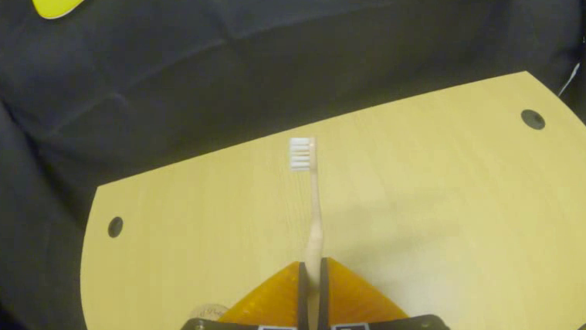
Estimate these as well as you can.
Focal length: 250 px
Operator: Am I right that the point at 243,86 is closer to the camera than the point at 101,156, or not?
Robot: yes
Operator: From this vantage point, how far off is the point at 496,99?
Robot: 35.3 cm
Operator: The point at 291,249 is how far from the camera?
Robot: 29.1 cm
Operator: Estimate how far from the lens the point at 222,59 is.
Robot: 40.1 cm
Operator: Say the depth of the point at 282,6.
Robot: 32.7 cm
Operator: How far is it from the point at 291,249 over to the point at 368,297?
Robot: 20.1 cm
